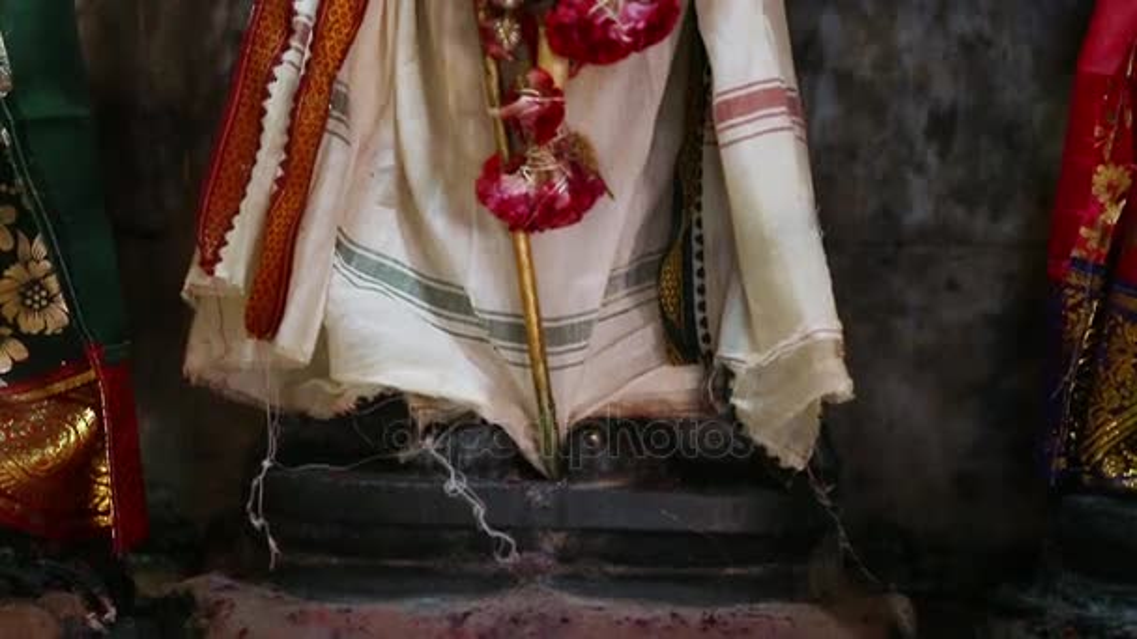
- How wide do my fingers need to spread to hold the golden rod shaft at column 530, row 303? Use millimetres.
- 13 millimetres
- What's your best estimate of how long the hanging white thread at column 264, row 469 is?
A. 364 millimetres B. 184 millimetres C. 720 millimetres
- B
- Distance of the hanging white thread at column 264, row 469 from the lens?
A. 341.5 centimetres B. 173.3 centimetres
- B
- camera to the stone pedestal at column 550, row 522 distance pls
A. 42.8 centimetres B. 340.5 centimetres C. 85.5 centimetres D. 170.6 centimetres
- D
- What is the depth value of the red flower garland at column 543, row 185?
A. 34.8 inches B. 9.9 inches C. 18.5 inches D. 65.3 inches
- D
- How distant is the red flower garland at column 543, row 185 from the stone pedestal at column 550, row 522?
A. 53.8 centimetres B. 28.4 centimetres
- B
